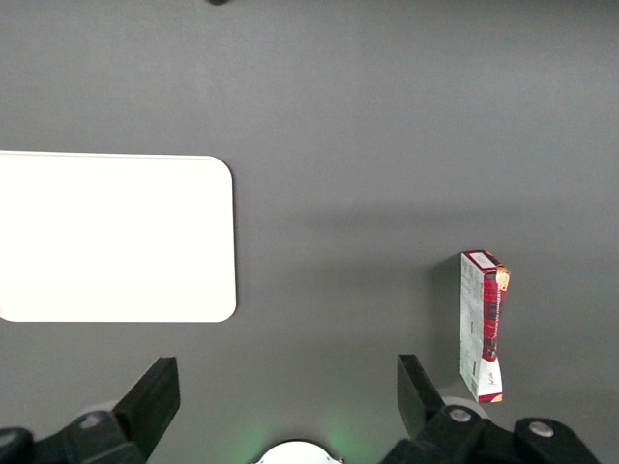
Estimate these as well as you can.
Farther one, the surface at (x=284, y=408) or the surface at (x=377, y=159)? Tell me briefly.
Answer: The surface at (x=284, y=408), by depth.
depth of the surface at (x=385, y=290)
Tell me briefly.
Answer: 0.582 m or so.
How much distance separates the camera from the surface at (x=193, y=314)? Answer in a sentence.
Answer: It's 0.588 m away.
